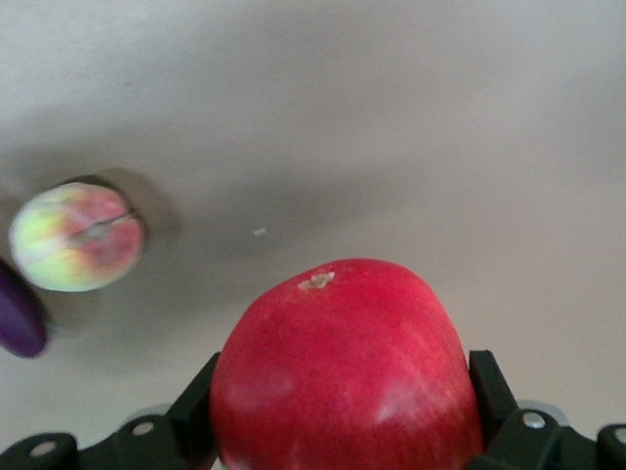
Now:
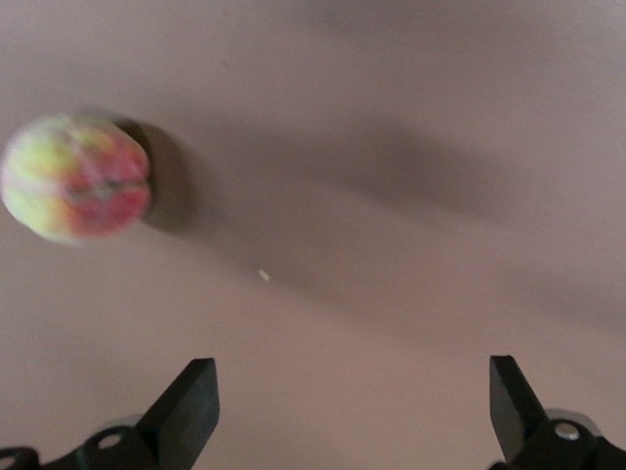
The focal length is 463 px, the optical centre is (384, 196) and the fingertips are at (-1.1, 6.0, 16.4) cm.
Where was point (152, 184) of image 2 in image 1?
[135, 213]
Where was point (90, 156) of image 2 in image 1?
[71, 208]
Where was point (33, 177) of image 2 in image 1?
[36, 242]
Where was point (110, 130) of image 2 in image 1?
[77, 186]
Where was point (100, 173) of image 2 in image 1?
[87, 218]
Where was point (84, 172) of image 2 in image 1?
[73, 220]
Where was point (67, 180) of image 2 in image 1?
[63, 231]
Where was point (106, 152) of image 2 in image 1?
[83, 201]
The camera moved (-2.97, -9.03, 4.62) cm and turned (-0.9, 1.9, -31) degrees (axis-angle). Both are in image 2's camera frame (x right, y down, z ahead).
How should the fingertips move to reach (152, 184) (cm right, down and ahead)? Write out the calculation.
Match in image 1: (135, 213)
Lens distortion: small
With the camera's turn undone = (135, 213) rotated by (0.9, -1.9, 31) degrees = (145, 69)
Shift in y = 69 - 184 = -115 px
Pixels from centre = 69 - 196 = -127 px
Depth = (focal length · move down - pixels from centre · move ahead) / shift = (463 · (-9.03) - (-127) · 4.62) / (-115) = (-4180.89 - (-586.74)) / (-115) = -3594.15 / (-115) = 31.3 cm
Right of the camera ≈ -15.9 cm
Down from the camera ≈ -0.8 cm
Offset = (right, down, depth) - fingertips = (-15.9, -0.8, 31.3) - (-1.1, 6.0, 16.4) = (-14.8, -6.8, 14.9) cm
Between the fingers? no
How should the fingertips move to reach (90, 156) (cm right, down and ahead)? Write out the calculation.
Match in image 1: (71, 208)
Lens distortion: small
With the camera's turn undone = (71, 208) rotated by (0.9, -1.9, 31) degrees = (90, 30)
Shift in y = 30 - 156 = -126 px
Pixels from centre = 30 - 196 = -166 px
Depth = (focal length · move down - pixels from centre · move ahead) / shift = (463 · (-9.03) - (-166) · 4.62) / (-126) = (-4180.89 - (-766.92)) / (-126) = -3413.97 / (-126) = 27.1 cm
Right of the camera ≈ -17.4 cm
Down from the camera ≈ -2.3 cm
Offset = (right, down, depth) - fingertips = (-17.4, -2.3, 27.1) - (-1.1, 6.0, 16.4) = (-16.3, -8.3, 10.7) cm
Between the fingers? no
